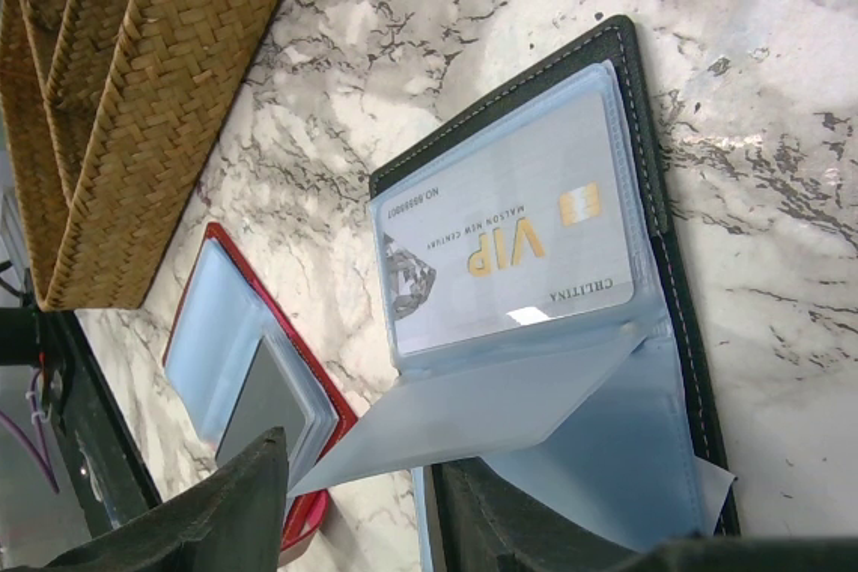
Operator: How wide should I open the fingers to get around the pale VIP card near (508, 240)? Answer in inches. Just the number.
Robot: 2.1
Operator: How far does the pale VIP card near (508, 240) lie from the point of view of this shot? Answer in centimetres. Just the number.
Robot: 16.7
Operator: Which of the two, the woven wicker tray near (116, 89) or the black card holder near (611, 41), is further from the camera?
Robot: woven wicker tray
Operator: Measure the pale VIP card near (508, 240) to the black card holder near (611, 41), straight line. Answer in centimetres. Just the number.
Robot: 5.5
